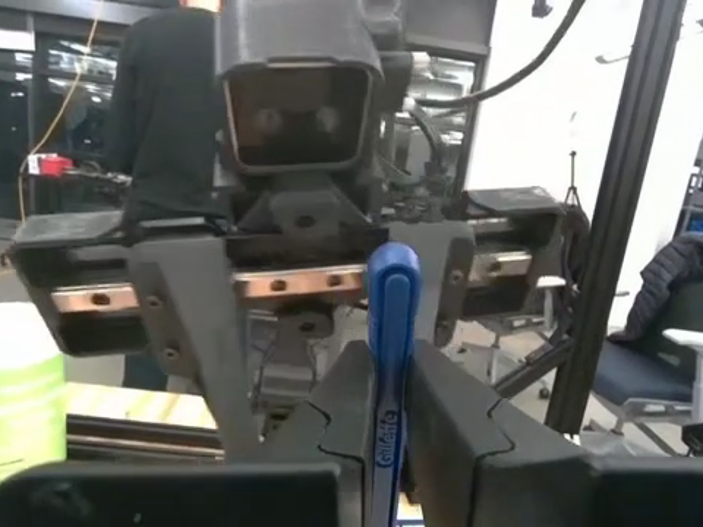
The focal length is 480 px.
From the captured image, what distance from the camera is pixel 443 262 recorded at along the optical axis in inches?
6.17

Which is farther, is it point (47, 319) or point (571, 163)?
point (571, 163)

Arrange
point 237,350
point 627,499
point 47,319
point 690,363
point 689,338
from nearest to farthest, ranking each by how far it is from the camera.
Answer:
point 627,499 → point 237,350 → point 47,319 → point 689,338 → point 690,363

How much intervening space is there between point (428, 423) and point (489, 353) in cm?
310.2

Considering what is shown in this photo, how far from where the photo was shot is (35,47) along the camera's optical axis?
3951 millimetres

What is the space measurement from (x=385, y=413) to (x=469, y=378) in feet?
0.075

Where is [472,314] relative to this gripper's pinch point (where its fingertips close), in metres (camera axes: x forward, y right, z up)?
(0.088, 0.041, -0.001)

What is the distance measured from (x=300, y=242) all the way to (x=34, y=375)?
441mm

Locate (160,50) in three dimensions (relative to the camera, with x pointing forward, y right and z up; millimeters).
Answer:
(1129, -458, 510)

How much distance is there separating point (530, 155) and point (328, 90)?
14.989 ft

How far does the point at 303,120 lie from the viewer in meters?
0.155

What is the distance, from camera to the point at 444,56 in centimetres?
451.6

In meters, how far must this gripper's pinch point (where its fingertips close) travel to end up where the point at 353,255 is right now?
0.069

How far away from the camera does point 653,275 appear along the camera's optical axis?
6.859 ft

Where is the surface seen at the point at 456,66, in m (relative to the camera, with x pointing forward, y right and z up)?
(4.510, 0.992, 1.869)

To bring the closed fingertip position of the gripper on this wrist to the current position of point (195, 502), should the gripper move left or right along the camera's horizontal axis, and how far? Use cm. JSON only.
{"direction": "left", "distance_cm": 2.1}

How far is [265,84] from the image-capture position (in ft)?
0.459

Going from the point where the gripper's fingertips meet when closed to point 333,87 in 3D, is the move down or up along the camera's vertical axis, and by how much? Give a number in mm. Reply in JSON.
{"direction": "up", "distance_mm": 74}

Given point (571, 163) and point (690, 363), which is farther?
point (571, 163)

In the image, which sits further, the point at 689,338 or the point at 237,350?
the point at 689,338

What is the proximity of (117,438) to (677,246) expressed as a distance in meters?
2.246

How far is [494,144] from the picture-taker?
4.377 metres

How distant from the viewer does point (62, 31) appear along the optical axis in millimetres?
3902

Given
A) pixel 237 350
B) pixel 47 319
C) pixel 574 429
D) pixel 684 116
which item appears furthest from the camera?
pixel 684 116

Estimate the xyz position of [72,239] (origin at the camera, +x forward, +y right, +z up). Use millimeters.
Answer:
(146, -87, 8)

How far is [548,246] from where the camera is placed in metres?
0.180

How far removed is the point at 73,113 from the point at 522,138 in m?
3.908
